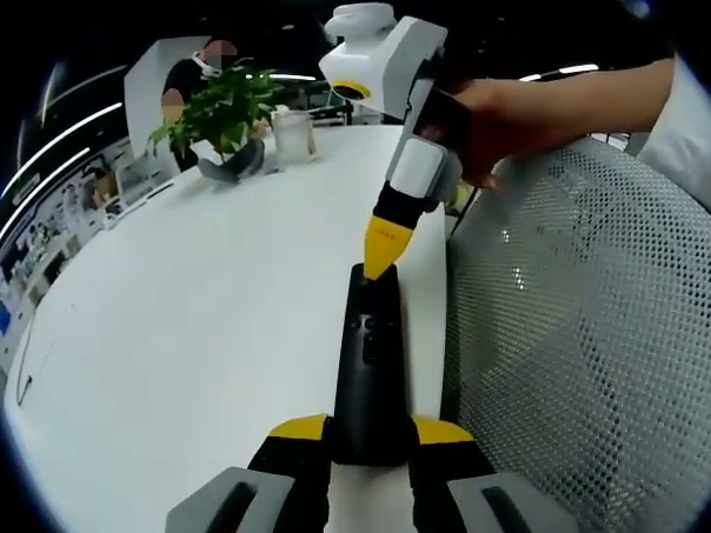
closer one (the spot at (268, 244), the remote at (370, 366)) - The remote at (370, 366)
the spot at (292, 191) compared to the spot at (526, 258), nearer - The spot at (526, 258)
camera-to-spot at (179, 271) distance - 0.250 m
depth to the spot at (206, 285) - 0.223 m
